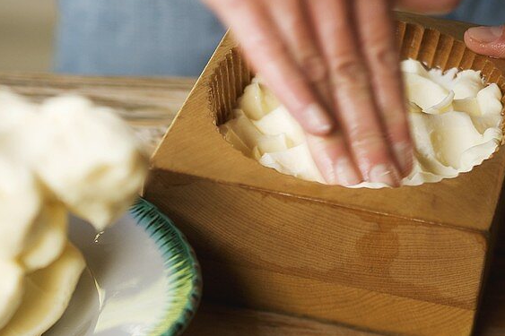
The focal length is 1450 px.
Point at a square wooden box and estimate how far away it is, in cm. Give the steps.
Pixel: (338, 226)
Edge pixels: (145, 193), (495, 226)
Span in the image = sqrt((495 - 145)^2 + (226 - 193)^2) = 352 px
Real span ≈ 14.0 cm
Depth = focal length * real span / span in the image = 1450 * 14.0 / 352 = 57.7 cm
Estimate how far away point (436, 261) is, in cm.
56.9
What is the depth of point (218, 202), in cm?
57.6
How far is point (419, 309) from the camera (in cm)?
58.8
